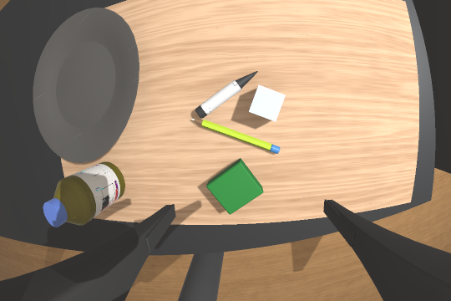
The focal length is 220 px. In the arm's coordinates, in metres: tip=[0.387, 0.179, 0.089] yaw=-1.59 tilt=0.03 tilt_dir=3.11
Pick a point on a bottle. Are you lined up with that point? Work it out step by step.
Bottle: at (84, 195)
Going straight down, the gripper lands at: (247, 156)
Offset right in the image ≈ -0.185 m
Offset up in the image ≈ -0.022 m
Image right, in the arm's axes = (cos(yaw), sin(yaw)) = (cos(-1.59), sin(-1.59)) = (-0.019, -1.000)
Image up, in the arm's axes = (-sin(yaw), cos(yaw)) = (1.000, -0.019)
Move = offset right × image right + offset up × image up = -0.185 × (-0.019, -1.000) + (-0.022) × (1.000, -0.019) = (-0.018, 0.185) m
Goal = tip + move = (0.387, 0.179) + (-0.018, 0.185) = (0.369, 0.364) m
Length of the move = √((-0.018)² + 0.185²) = 0.186 m
Lined up (within 0.02 m)? 0.186 ≥ 0.02, so no
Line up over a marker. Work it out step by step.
Marker: at (223, 95)
Going straight down, the gripper lands at: (247, 156)
Offset right in the image ≈ -0.026 m
Offset up in the image ≈ 0.078 m
Image right, in the arm's axes = (cos(yaw), sin(yaw)) = (cos(-1.59), sin(-1.59)) = (-0.019, -1.000)
Image up, in the arm's axes = (-sin(yaw), cos(yaw)) = (1.000, -0.019)
Move = offset right × image right + offset up × image up = -0.026 × (-0.019, -1.000) + 0.078 × (1.000, -0.019) = (0.078, 0.025) m
Goal = tip + move = (0.387, 0.179) + (0.078, 0.025) = (0.465, 0.204) m
Length of the move = √(0.078² + 0.025²) = 0.082 m
Lined up already (within 0.02 m)? 0.082 ≥ 0.02, so no
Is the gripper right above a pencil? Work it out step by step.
Pencil: at (237, 135)
Going straight down, the gripper lands at: (247, 156)
Offset right in the image ≈ -0.012 m
Offset up in the image ≈ 0.028 m
Image right, in the arm's axes = (cos(yaw), sin(yaw)) = (cos(-1.59), sin(-1.59)) = (-0.019, -1.000)
Image up, in the arm's axes = (-sin(yaw), cos(yaw)) = (1.000, -0.019)
Move = offset right × image right + offset up × image up = -0.012 × (-0.019, -1.000) + 0.028 × (1.000, -0.019) = (0.028, 0.011) m
Goal = tip + move = (0.387, 0.179) + (0.028, 0.011) = (0.415, 0.190) m
Length of the move = √(0.028² + 0.011²) = 0.030 m
Lined up (within 0.02 m)? 0.030 ≥ 0.02, so no
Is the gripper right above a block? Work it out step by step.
Block: at (235, 186)
Going straight down, the gripper lands at: (247, 156)
Offset right in the image ≈ -0.016 m
Offset up in the image ≈ -0.031 m
Image right, in the arm's axes = (cos(yaw), sin(yaw)) = (cos(-1.59), sin(-1.59)) = (-0.019, -1.000)
Image up, in the arm's axes = (-sin(yaw), cos(yaw)) = (1.000, -0.019)
Move = offset right × image right + offset up × image up = -0.016 × (-0.019, -1.000) + (-0.031) × (1.000, -0.019) = (-0.031, 0.017) m
Goal = tip + move = (0.387, 0.179) + (-0.031, 0.017) = (0.356, 0.196) m
Length of the move = √((-0.031)² + 0.017²) = 0.035 m
Lined up (within 0.02 m)? 0.035 ≥ 0.02, so no
